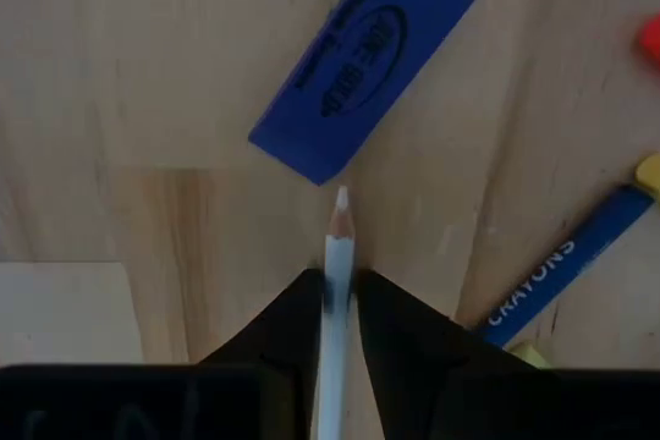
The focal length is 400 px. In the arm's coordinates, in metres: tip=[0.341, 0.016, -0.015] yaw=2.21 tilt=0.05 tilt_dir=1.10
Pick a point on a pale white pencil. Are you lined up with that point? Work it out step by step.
Pale white pencil: pixel (336, 264)
Where the gripper would land: (346, 292)
Error right in the image ~ -0.004 m
Error up in the image ~ 0.010 m
Image right, in the arm's axes = (cos(yaw), sin(yaw)) = (cos(2.21), sin(2.21)) = (-0.597, 0.803)
Image up, in the arm's axes = (-sin(yaw), cos(yaw)) = (-0.803, -0.597)
Move = error right * image right + error up * image up = -0.004 * (-0.597, 0.803) + 0.010 * (-0.803, -0.597) = (-0.006, -0.009) m
New position = tip + move = (0.341, 0.016) + (-0.006, -0.009) = (0.335, 0.007) m
Distance to move = sqrt((-0.006)**2 + (-0.009)**2) = 0.011 m
Lined up (within 0.02 m)? 0.011 < 0.02, so yes
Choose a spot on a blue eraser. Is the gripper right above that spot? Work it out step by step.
Blue eraser: pixel (358, 67)
Where the gripper would land: (346, 292)
Error right in the image ~ -0.001 m
Error up in the image ~ 0.058 m
Image right, in the arm's axes = (cos(yaw), sin(yaw)) = (cos(2.21), sin(2.21)) = (-0.597, 0.803)
Image up, in the arm's axes = (-sin(yaw), cos(yaw)) = (-0.803, -0.597)
Move = error right * image right + error up * image up = -0.001 * (-0.597, 0.803) + 0.058 * (-0.803, -0.597) = (-0.046, -0.035) m
New position = tip + move = (0.341, 0.016) + (-0.046, -0.035) = (0.295, -0.019) m
Distance to move = sqrt((-0.046)**2 + (-0.035)**2) = 0.058 m
Lined up (within 0.02 m)? 0.058 >= 0.02, so no
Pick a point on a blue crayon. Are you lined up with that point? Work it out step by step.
Blue crayon: pixel (557, 265)
Where the gripper would land: (346, 292)
Error right in the image ~ 0.055 m
Error up in the image ~ 0.009 m
Image right, in the arm's axes = (cos(yaw), sin(yaw)) = (cos(2.21), sin(2.21)) = (-0.597, 0.803)
Image up, in the arm's axes = (-sin(yaw), cos(yaw)) = (-0.803, -0.597)
Move = error right * image right + error up * image up = 0.055 * (-0.597, 0.803) + 0.009 * (-0.803, -0.597) = (-0.040, 0.039) m
New position = tip + move = (0.341, 0.016) + (-0.040, 0.039) = (0.301, 0.055) m
Distance to move = sqrt((-0.040)**2 + 0.039**2) = 0.056 m
Lined up (within 0.02 m)? 0.056 >= 0.02, so no
